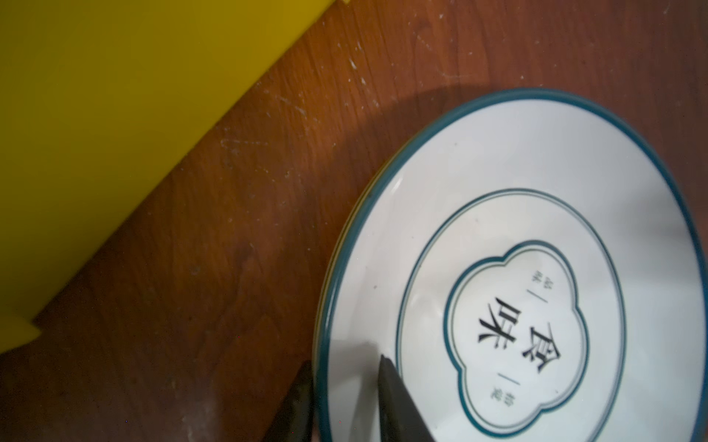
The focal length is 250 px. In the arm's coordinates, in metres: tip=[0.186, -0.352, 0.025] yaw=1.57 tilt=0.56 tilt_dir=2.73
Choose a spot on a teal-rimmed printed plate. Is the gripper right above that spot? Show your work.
Teal-rimmed printed plate: at (517, 270)
Spot straight below the gripper: (346, 372)
Gap right in the image: about 0.087 m
Gap up in the image: about 0.033 m
Image right, in the arm's axes = (cos(yaw), sin(yaw)) = (cos(1.57), sin(1.57)) = (0.001, 1.000)
Image up, in the arm's axes = (-sin(yaw), cos(yaw)) = (-1.000, 0.001)
Move = gap right * image right + gap up * image up = 0.087 * (0.001, 1.000) + 0.033 * (-1.000, 0.001) = (-0.033, 0.087) m
Goal = tip + move = (0.186, -0.352) + (-0.033, 0.087) = (0.153, -0.265) m
Distance to move = sqrt((-0.033)^2 + 0.087^2) = 0.093 m
Lined up (within 0.02 m)? 0.093 >= 0.02, so no
